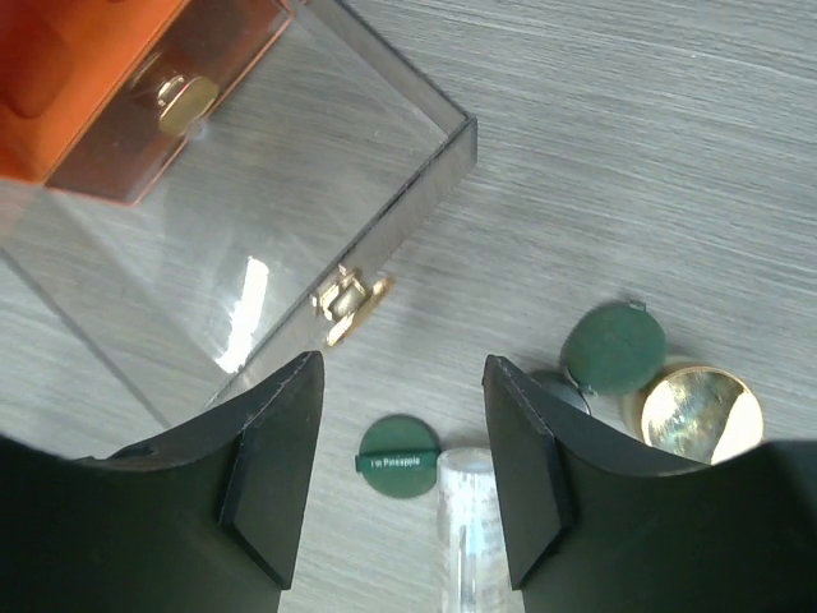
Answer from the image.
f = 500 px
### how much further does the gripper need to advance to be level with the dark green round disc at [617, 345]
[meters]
0.073 m

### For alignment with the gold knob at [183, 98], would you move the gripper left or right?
left

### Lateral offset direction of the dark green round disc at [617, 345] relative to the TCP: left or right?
right

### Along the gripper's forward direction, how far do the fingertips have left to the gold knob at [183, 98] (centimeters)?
17.8 cm

